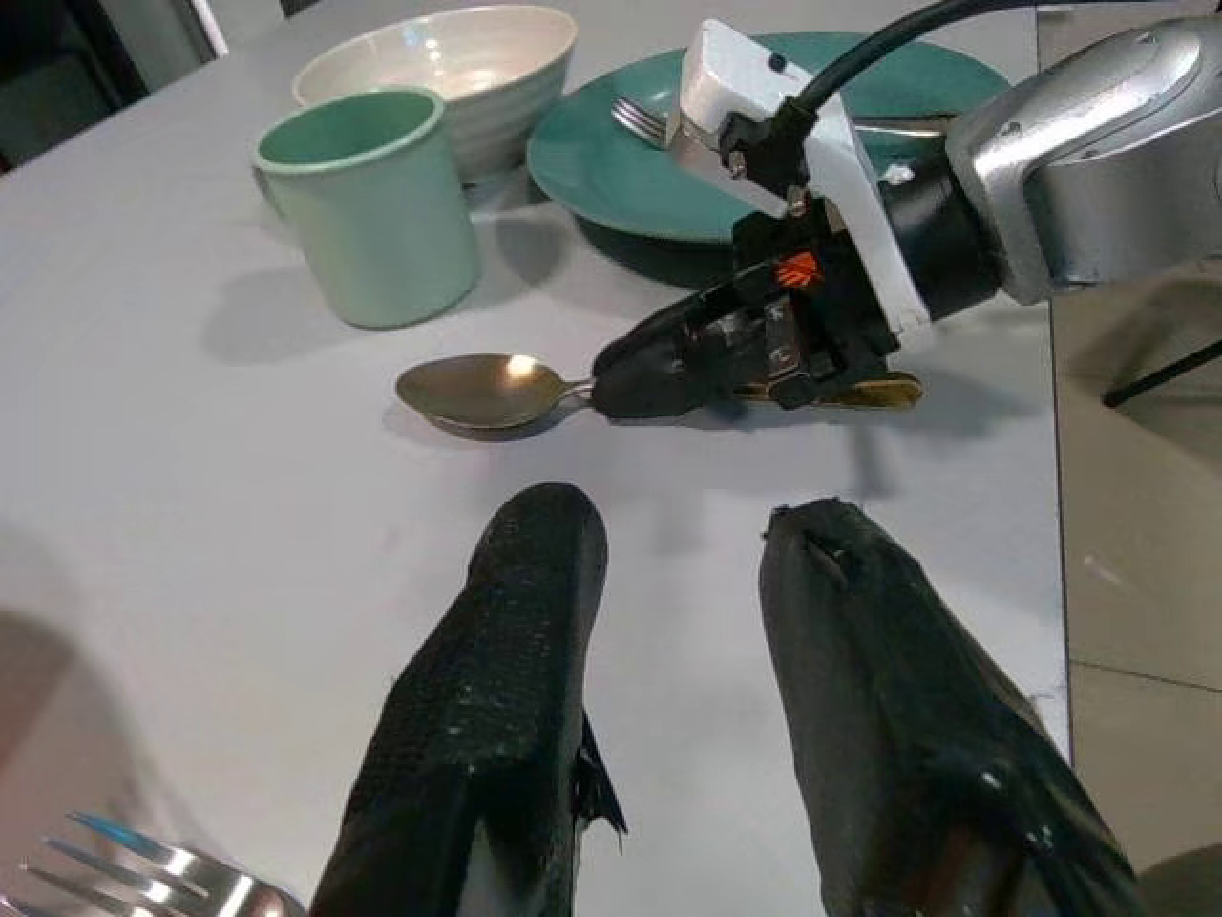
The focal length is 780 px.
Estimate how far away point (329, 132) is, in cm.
35.2
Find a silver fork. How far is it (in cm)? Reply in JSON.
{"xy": [176, 883], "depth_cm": 19.0}
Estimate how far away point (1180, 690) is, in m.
0.856
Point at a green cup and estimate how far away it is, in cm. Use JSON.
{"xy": [354, 170], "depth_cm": 29.6}
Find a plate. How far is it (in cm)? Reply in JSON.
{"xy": [587, 163], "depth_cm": 40.3}
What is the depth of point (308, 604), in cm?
25.3
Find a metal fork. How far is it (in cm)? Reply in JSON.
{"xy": [642, 123], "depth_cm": 42.8}
